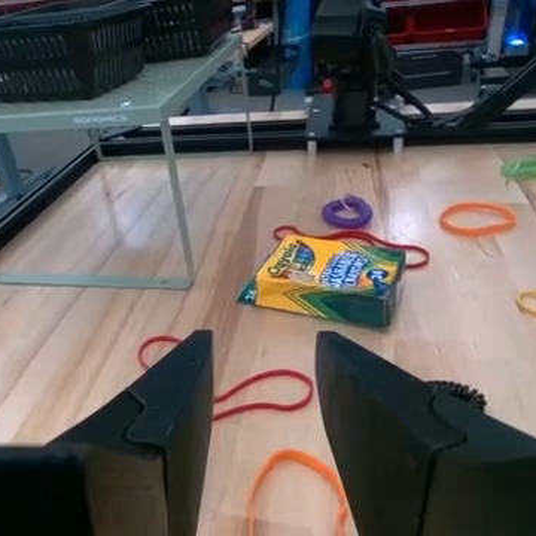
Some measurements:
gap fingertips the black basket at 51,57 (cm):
32.3
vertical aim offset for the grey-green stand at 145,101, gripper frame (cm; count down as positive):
-5.3
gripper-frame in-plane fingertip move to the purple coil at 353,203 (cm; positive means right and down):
[12.0, 4.5]
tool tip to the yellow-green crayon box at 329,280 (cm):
25.3
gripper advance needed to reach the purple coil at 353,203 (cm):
38.4
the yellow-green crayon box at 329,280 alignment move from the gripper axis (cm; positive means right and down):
[6.7, 7.1]
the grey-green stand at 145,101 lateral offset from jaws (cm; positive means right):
-6.6
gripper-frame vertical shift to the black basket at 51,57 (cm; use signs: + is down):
-8.3
